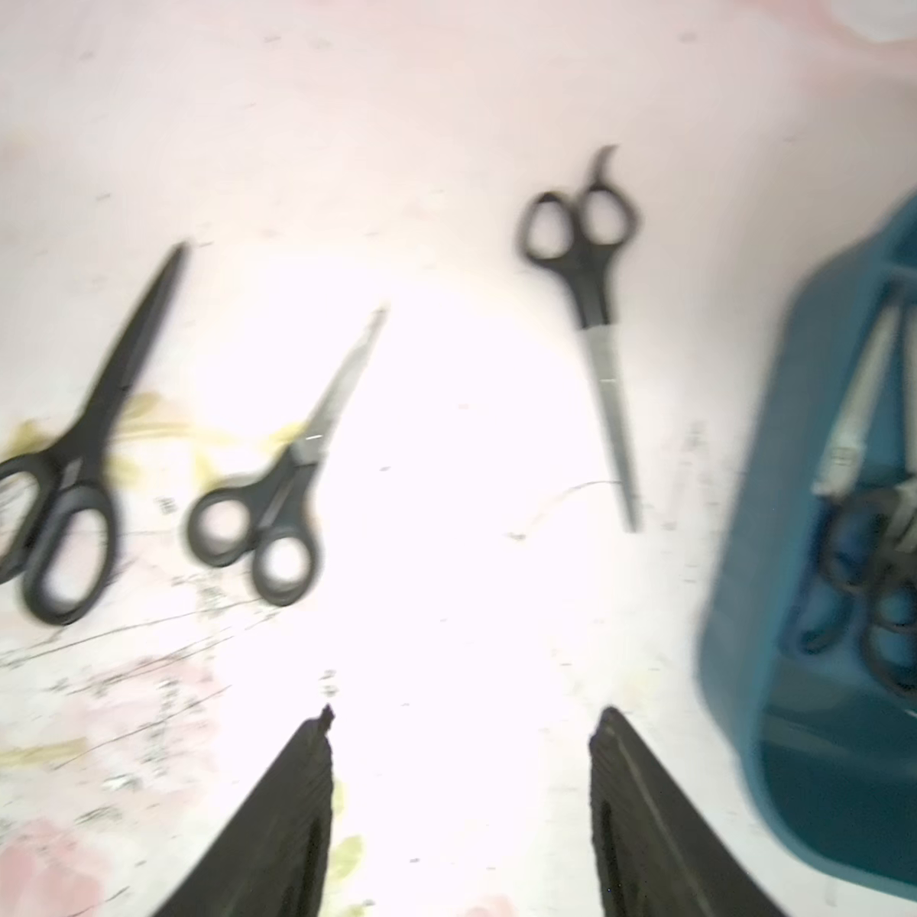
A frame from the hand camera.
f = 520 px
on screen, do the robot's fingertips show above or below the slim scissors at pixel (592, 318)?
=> below
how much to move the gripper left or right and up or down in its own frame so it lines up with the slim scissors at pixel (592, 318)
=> right: 0.060 m / up: 0.032 m
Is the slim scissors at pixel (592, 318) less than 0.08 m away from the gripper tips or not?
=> no
